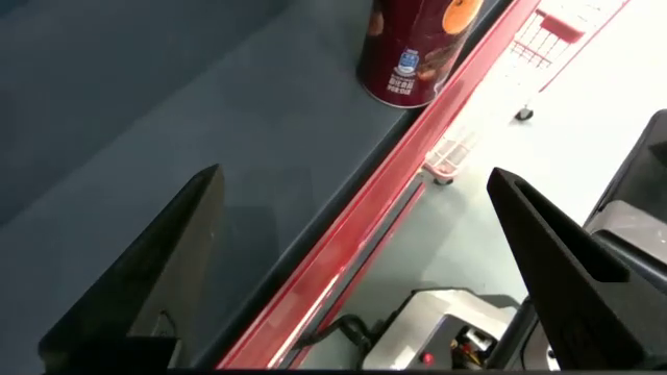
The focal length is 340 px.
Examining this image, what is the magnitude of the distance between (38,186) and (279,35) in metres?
0.20

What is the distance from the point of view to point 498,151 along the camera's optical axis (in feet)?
4.60

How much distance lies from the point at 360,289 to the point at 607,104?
4.819 feet

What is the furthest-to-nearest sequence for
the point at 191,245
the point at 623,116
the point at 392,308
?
the point at 623,116, the point at 392,308, the point at 191,245

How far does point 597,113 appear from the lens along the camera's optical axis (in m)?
1.55

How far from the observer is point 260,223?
0.21m

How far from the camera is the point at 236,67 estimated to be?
262 mm

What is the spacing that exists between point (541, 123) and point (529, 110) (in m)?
0.07

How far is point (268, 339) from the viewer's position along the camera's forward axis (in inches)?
7.75

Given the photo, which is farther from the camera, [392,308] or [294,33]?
[392,308]

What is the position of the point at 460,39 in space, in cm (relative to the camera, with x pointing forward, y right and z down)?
(20.9, 7.9, -9.6)

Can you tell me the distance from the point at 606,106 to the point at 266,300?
195.0 cm

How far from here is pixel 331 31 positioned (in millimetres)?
285

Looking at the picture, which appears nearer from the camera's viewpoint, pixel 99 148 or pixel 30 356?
pixel 30 356

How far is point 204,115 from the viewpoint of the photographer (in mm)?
241

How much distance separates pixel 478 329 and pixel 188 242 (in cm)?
95.7

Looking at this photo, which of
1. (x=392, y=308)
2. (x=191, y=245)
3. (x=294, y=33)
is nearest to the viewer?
(x=191, y=245)

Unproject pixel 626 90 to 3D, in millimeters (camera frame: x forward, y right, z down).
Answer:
(1617, 1404, -501)

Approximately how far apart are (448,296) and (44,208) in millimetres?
879

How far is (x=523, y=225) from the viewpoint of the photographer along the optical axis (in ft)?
0.34

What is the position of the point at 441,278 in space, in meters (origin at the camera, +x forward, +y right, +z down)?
(1.155, 0.369, 0.283)

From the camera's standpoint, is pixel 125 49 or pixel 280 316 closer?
pixel 280 316

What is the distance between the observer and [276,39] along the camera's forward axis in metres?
0.28
